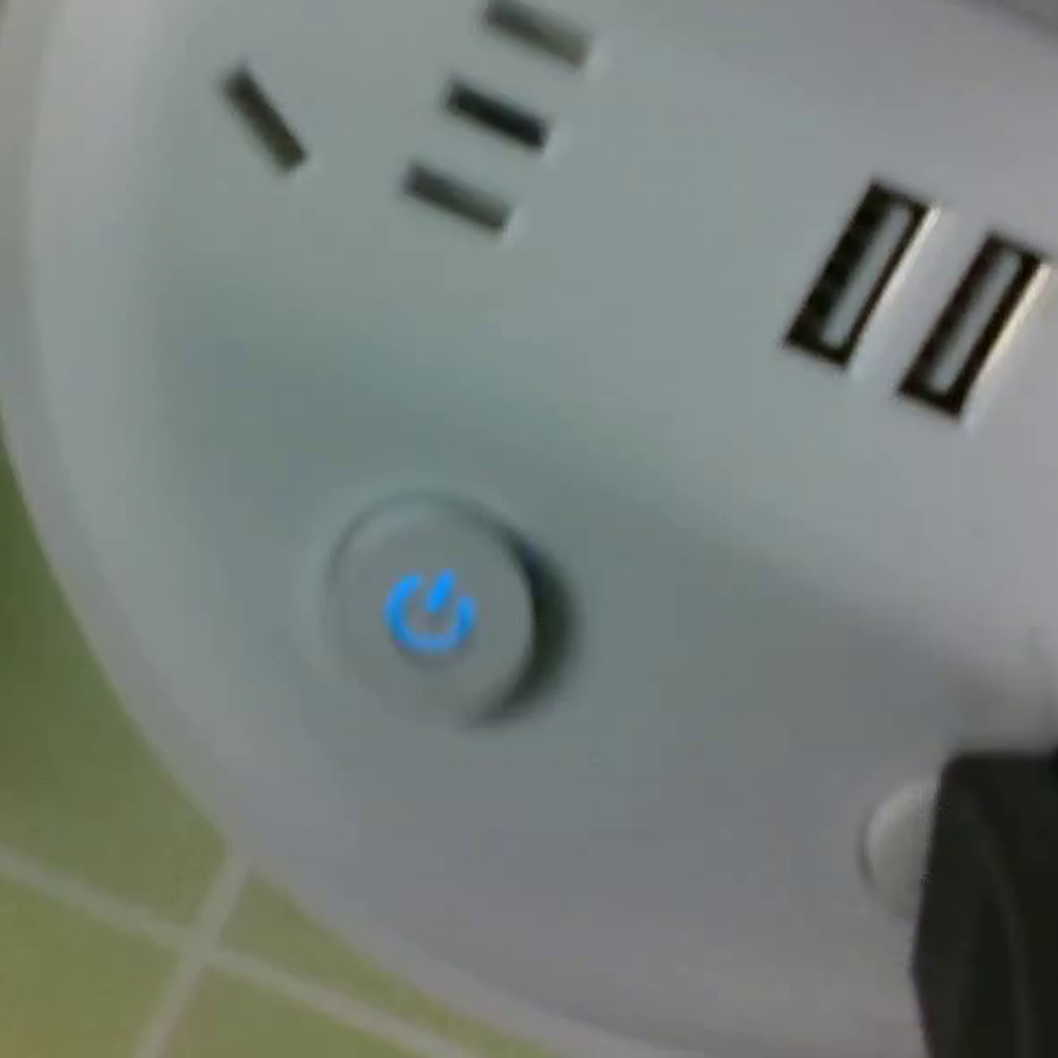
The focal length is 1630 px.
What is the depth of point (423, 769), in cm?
12.4
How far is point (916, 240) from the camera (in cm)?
11.1
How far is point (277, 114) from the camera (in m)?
0.111
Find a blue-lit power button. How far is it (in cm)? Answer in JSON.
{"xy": [427, 574], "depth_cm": 11.7}
